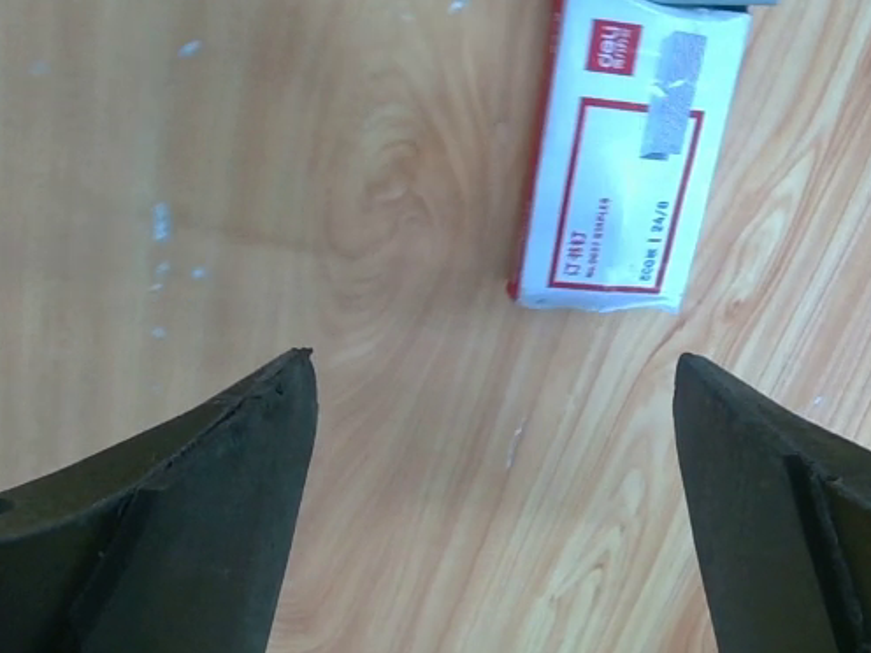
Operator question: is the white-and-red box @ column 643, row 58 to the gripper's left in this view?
nope
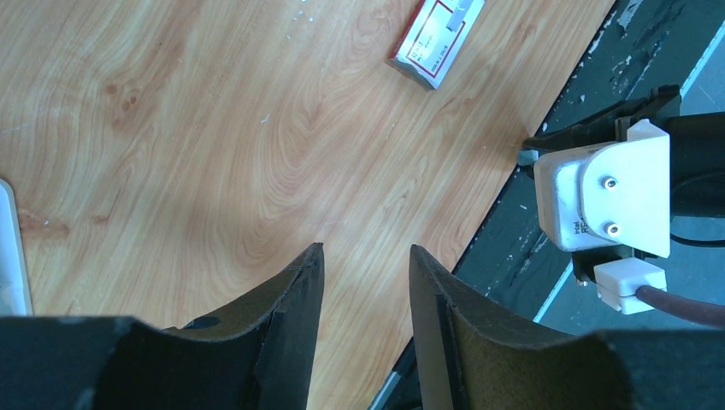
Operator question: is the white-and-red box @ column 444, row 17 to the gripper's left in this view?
nope
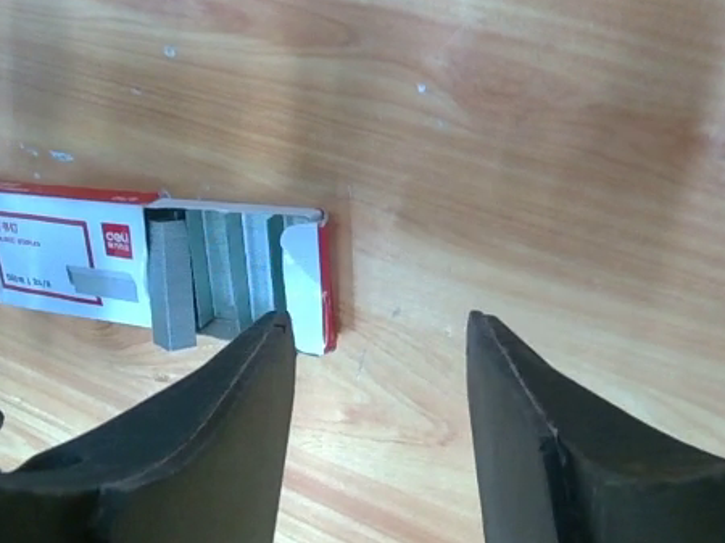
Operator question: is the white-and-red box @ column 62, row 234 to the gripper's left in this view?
yep
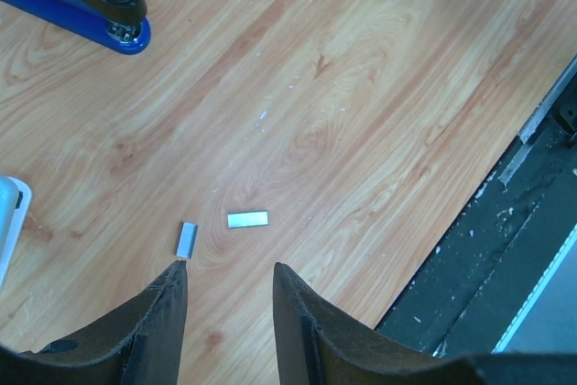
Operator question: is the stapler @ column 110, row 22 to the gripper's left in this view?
yep
